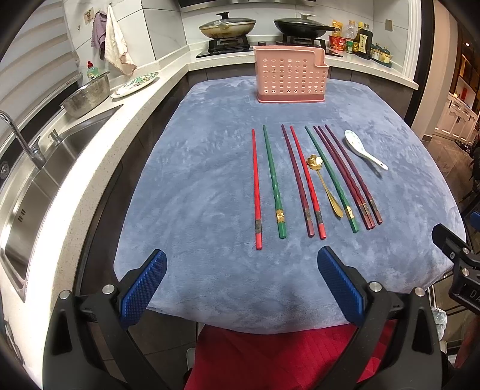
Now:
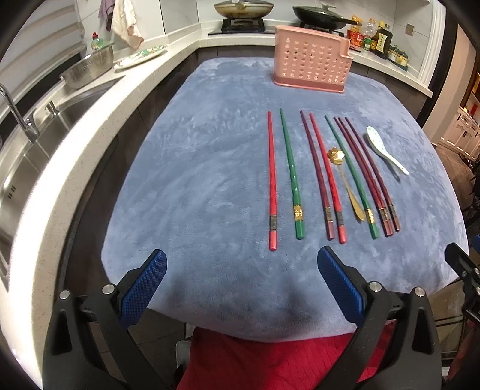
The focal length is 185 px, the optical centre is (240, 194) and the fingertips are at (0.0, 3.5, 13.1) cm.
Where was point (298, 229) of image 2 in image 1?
[280, 230]
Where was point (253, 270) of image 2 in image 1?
[243, 267]
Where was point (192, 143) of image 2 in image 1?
[187, 164]
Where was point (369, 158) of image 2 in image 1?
[348, 160]
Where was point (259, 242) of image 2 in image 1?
[247, 243]
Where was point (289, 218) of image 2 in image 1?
[272, 221]
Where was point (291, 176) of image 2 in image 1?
[273, 185]
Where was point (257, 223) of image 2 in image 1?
[245, 228]
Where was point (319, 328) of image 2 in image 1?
[308, 317]
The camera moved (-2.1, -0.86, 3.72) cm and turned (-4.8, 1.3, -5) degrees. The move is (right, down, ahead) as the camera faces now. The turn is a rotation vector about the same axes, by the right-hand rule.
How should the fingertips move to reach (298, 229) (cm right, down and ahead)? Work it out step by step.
In image 1: (280, 230)
Lens distortion: too large to triangulate
Depth ~ 19.3 cm
Right of the camera ~ 6.4 cm
Down from the camera ~ 3.8 cm
From the fingertips = (right, down, depth) - fingertips = (6.4, 3.8, 19.3) - (0.0, 3.5, 13.1) = (6.4, 0.3, 6.2) cm
Between the fingers? no
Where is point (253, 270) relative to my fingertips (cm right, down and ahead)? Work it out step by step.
In image 1: (243, 267)
Lens distortion: small
With the camera's turn undone = (243, 267) rotated by (4.8, -1.3, 5) degrees = (233, 249)
Parallax in y = 249 - 270 = -21 px
Pixels from centre = 249 - 194 = 55 px
Depth = (focal length * move down - pixels from centre * move ahead) / parallax = (185 * (-0.86) - 55 * 3.72) / (-21) = (-159.1 - 204.6) / (-21) = -363.7 / (-21) = 17.3 cm
Right of the camera ~ 1.3 cm
Down from the camera ~ 7.5 cm
From the fingertips = (right, down, depth) - fingertips = (1.3, 7.5, 17.3) - (0.0, 3.5, 13.1) = (1.3, 4.0, 4.2) cm
Between the fingers? no
